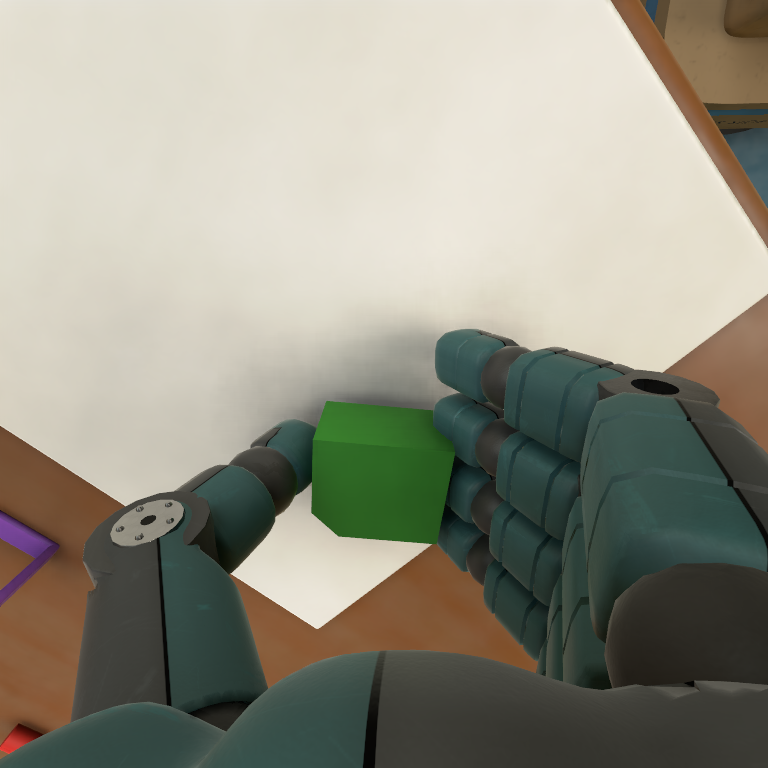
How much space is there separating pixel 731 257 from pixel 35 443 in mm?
349

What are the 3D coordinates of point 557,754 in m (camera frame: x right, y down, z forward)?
(0.011, 0.024, 0.024)

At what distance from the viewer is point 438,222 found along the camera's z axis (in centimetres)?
15.7

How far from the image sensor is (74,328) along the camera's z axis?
0.581 feet

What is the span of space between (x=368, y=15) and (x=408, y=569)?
0.887 feet

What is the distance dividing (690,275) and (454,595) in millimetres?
221

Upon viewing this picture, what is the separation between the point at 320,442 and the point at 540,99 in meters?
0.15

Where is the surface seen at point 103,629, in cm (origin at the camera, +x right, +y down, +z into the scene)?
(-6.0, 5.2, 8.0)

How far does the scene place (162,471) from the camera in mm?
206

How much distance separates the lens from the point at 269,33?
0.14m

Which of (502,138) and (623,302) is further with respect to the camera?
(623,302)

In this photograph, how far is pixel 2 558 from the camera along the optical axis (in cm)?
24.1

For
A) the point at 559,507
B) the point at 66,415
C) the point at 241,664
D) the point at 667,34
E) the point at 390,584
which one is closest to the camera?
the point at 241,664

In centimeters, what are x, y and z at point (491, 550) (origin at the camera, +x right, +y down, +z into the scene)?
(4.1, 6.3, 14.3)

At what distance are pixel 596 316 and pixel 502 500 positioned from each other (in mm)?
95

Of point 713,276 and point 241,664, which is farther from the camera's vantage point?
point 713,276

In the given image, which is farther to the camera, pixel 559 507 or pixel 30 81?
pixel 30 81

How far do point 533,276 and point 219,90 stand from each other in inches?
5.70

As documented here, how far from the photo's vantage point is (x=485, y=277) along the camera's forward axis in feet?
0.54

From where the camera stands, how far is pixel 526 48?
0.14 meters

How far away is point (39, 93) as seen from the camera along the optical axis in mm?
143

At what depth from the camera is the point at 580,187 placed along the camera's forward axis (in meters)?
0.15

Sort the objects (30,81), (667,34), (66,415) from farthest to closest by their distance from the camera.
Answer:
(667,34)
(66,415)
(30,81)
